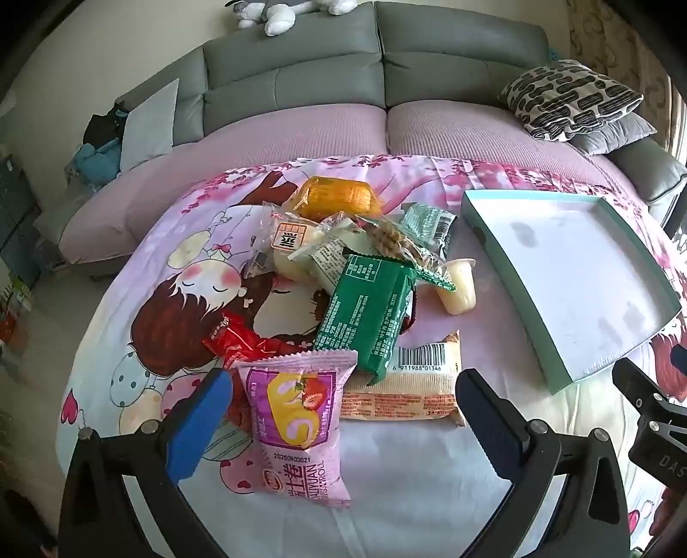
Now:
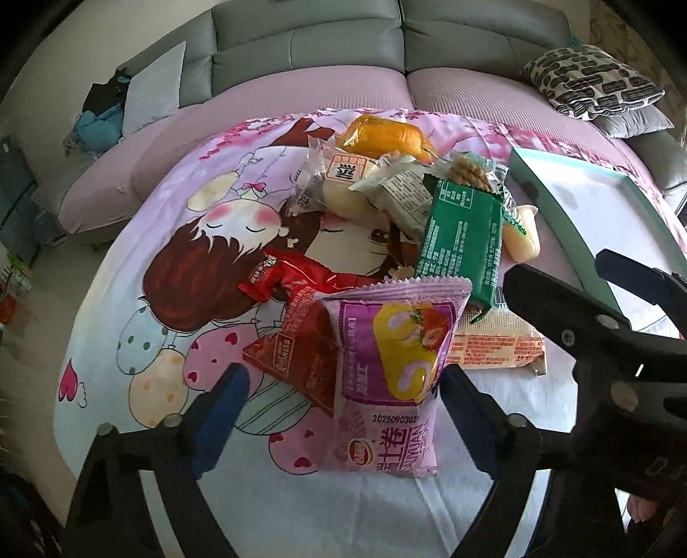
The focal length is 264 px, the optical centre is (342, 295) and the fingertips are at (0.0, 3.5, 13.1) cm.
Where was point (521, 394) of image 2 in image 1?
[437, 443]
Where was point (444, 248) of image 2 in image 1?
[341, 322]
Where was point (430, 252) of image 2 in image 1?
[328, 326]
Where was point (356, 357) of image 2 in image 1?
[256, 411]
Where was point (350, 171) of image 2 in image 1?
[292, 239]
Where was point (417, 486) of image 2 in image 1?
[332, 514]
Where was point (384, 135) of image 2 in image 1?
[333, 196]
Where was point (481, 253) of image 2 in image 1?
[376, 325]
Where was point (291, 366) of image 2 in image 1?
[230, 412]
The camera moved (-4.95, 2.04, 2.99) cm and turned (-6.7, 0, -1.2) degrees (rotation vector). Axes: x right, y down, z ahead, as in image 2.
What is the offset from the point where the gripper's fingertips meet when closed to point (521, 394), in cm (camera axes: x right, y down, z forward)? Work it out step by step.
Same point in image 1: (437, 443)
Lens distortion: too large to triangulate
Depth ≈ 12.8 cm
Right of the camera ≈ 11.1 cm
Down from the camera ≈ 6.1 cm
From the fingertips = (right, down, depth) - fingertips = (11.1, 6.1, 12.8) - (0.0, 3.5, 13.1) = (11.1, 2.6, -0.3) cm
If I closed now, would that point be between the fingertips? no
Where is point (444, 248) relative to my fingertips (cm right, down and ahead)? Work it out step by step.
Same point in image 1: (341, 322)
Lens distortion: small
With the camera's turn undone = (341, 322) rotated by (6.7, 0, 1.2) degrees = (341, 291)
Shift in x = 341 - 444 = -103 px
Pixels from centre = 341 - 342 = -1 px
Depth = (focal length · move right - pixels from centre · move ahead) / shift = (264 · (-4.95) - (-1) · 2.99) / (-103) = (-1306.8 - (-2.99)) / (-103) = -1303.81 / (-103) = 12.7 cm
Right of the camera ≈ 5.2 cm
Down from the camera ≈ -2.4 cm
From the fingertips = (right, down, depth) - fingertips = (5.2, -2.4, 12.7) - (0.0, 3.5, 13.1) = (5.2, -5.9, -0.4) cm
If I closed now, would that point be between the fingertips? no
